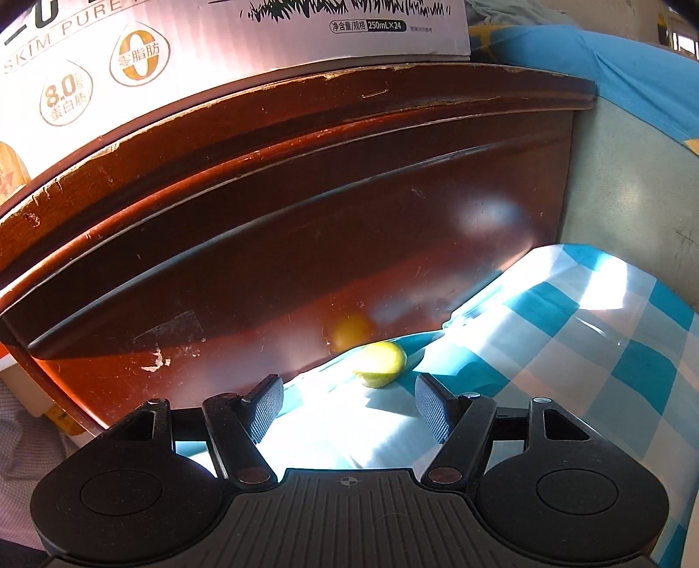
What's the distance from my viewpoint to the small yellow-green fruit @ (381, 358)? Looking through the camera, the small yellow-green fruit @ (381, 358) is about 20.3 cm away.
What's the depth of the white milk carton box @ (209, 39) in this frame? Relative to the camera, the white milk carton box @ (209, 39) sits at a depth of 10.9 cm.
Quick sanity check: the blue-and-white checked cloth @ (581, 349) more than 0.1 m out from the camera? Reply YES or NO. YES
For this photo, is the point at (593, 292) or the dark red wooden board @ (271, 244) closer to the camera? From the camera's viewpoint, the closer of the point at (593, 292) and the dark red wooden board @ (271, 244) is the dark red wooden board @ (271, 244).
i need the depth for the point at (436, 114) The point at (436, 114) has a depth from the camera of 13.0 cm.
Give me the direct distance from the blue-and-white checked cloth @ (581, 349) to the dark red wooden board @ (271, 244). In the real scene, the blue-and-white checked cloth @ (581, 349) and the dark red wooden board @ (271, 244) are separated by 22.3 cm, point to point.
